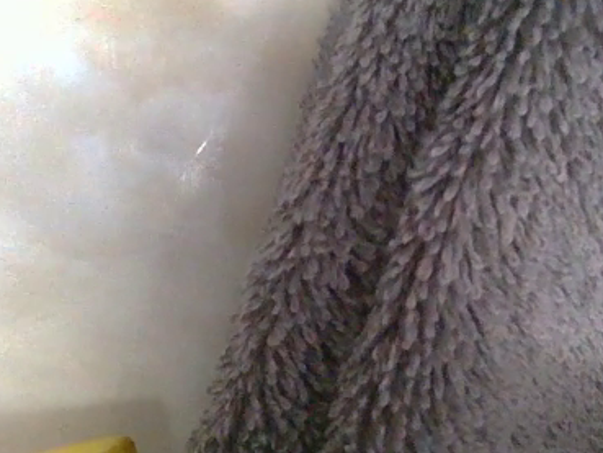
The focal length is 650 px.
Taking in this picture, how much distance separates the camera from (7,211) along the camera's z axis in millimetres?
101

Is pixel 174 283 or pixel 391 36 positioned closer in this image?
pixel 391 36

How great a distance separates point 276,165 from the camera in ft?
0.361

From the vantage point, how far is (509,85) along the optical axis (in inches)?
3.16

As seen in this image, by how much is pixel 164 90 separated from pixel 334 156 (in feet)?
0.114

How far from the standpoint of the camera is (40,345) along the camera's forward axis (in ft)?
0.344

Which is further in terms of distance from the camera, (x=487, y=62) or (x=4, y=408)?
(x=4, y=408)

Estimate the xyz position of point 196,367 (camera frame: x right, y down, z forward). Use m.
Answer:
(-0.018, 0.024, 0.112)

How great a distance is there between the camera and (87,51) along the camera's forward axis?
101 millimetres

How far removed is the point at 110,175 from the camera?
0.341ft

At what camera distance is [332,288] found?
87 mm

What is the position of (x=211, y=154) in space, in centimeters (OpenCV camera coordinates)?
(-1.4, -1.2, 10.7)

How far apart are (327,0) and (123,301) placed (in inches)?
2.35

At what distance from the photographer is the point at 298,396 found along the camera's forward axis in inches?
3.46

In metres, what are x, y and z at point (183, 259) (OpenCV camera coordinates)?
(-0.019, 0.005, 0.109)

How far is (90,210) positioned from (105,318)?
1.8 cm

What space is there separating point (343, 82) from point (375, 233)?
2.0cm

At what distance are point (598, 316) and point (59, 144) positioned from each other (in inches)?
3.31

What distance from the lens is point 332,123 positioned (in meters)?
0.084

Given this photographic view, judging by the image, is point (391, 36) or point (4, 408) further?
point (4, 408)

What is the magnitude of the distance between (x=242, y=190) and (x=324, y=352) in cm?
3.4
